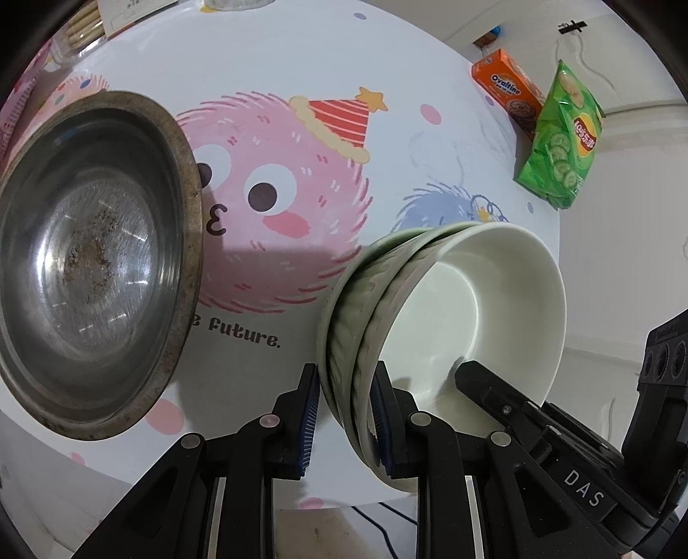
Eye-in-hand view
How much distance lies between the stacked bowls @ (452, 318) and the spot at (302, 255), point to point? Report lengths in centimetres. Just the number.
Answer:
9.8
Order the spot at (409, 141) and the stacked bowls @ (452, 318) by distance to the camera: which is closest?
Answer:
stacked bowls @ (452, 318)
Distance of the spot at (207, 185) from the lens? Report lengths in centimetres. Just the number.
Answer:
13.8
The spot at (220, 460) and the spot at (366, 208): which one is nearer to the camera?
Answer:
spot at (220, 460)
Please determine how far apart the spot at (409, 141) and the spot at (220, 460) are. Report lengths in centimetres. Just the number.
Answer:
23.9
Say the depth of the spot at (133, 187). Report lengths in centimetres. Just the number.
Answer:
11.2
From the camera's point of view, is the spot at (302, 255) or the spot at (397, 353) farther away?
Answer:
spot at (302, 255)
